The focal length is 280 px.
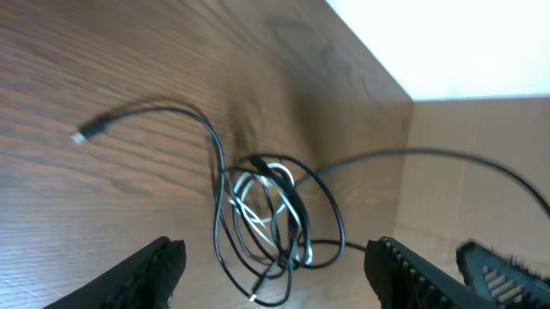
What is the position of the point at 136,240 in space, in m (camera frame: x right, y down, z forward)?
(-0.140, 0.085, 0.275)

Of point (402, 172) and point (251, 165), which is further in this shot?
point (402, 172)

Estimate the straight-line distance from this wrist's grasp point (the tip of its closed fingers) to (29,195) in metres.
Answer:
0.22

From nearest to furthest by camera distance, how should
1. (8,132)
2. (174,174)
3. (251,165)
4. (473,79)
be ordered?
(8,132) → (174,174) → (251,165) → (473,79)

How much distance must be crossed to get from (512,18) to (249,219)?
1.748ft

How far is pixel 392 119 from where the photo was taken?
78.4cm

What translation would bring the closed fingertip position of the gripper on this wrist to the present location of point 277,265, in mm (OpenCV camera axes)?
(1, 144, 352)

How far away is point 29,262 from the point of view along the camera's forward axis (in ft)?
0.70

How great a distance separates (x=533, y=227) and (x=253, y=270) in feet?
2.38

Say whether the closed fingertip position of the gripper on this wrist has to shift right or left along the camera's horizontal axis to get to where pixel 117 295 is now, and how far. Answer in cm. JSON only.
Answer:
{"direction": "left", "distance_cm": 3.4}

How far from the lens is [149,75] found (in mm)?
270

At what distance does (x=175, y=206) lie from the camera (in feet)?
1.00

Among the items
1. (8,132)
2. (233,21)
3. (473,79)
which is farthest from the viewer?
(473,79)

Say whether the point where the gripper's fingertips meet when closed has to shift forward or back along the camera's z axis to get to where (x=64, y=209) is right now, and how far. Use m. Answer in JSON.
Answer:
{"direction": "forward", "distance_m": 0.133}

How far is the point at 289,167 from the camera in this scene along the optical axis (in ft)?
1.48

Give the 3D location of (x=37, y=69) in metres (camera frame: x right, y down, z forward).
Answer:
(-0.180, -0.064, 0.207)

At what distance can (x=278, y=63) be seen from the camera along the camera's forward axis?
0.41 metres

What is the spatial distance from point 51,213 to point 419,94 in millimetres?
926

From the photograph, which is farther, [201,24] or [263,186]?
[263,186]

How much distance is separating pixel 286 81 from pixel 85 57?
0.866 feet

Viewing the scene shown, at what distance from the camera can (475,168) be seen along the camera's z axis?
2.559 feet

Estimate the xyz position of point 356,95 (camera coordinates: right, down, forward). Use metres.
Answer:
(0.172, -0.129, 0.606)

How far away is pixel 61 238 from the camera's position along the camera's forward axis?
0.23m

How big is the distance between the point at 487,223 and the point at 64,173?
0.92 metres

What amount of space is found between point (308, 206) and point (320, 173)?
0.07 m

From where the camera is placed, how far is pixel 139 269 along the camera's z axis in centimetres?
7.0

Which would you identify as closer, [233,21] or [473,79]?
[233,21]
